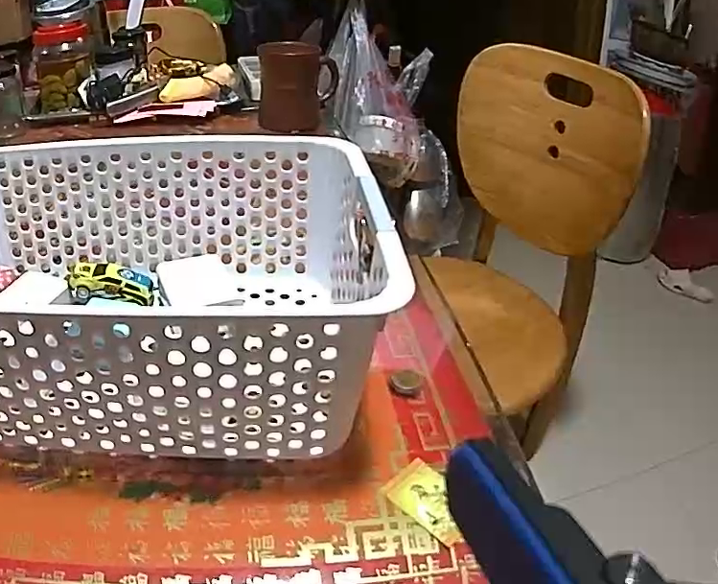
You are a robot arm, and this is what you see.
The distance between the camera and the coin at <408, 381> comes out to 398 millimetres.
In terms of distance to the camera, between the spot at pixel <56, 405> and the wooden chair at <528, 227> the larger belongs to the wooden chair at <528, 227>.
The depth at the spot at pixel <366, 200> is 343 millimetres.
